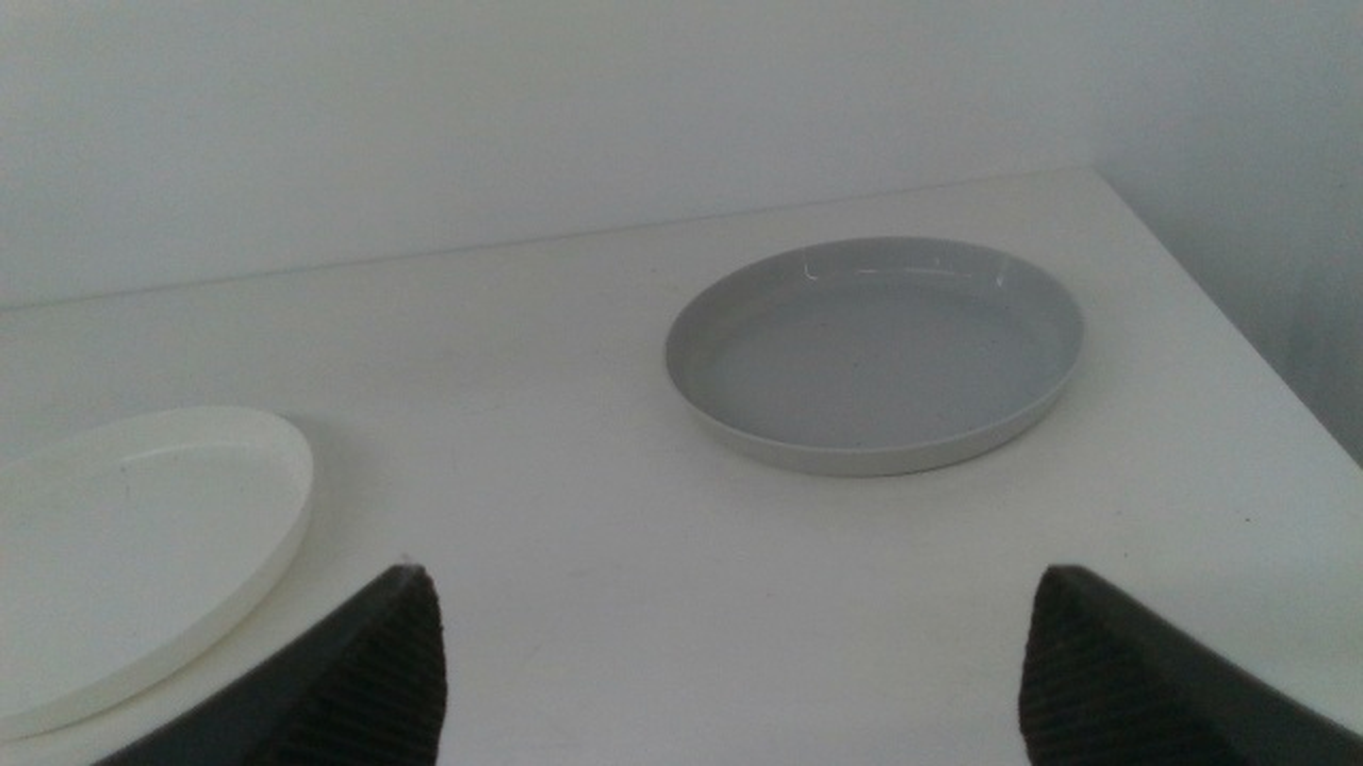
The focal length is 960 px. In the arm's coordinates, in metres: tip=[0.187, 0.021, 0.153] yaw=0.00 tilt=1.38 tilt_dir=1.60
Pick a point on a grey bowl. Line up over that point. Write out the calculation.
Grey bowl: at (874, 350)
Going straight down, the gripper lands: below the image
Offset right in the image ≈ 0.064 m
Offset up in the image ≈ 0.309 m
Image right, in the arm's axes = (cos(yaw), sin(yaw)) = (cos(0.00), sin(0.00)) = (1.000, 0.000)
Image up, in the arm's axes = (-sin(yaw), cos(yaw)) = (0.000, 1.000)
Move = offset right × image right + offset up × image up = 0.064 × (1.000, 0.000) + 0.309 × (0.000, 1.000) = (0.064, 0.309) m
Goal = tip + move = (0.187, 0.021) + (0.064, 0.309) = (0.251, 0.330) m
Length of the move = √(0.064² + 0.309²) = 0.316 m
Lined up before the move (within 0.02 m)? 0.316 ≥ 0.02, so no
